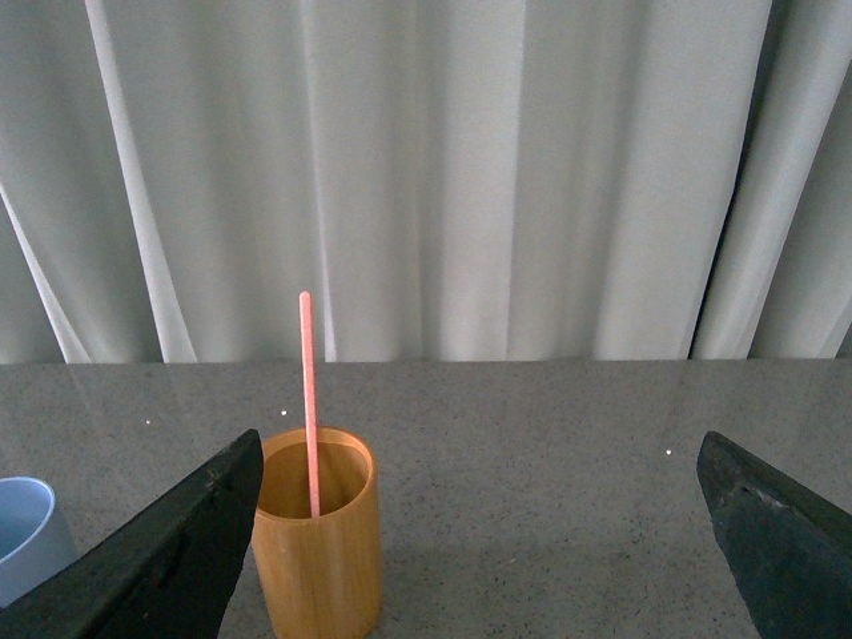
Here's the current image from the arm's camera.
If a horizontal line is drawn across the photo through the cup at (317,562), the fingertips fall above it.
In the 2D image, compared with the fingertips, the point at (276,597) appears lower.
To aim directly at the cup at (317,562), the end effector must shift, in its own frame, down.
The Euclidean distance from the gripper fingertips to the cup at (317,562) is 23.5 cm.
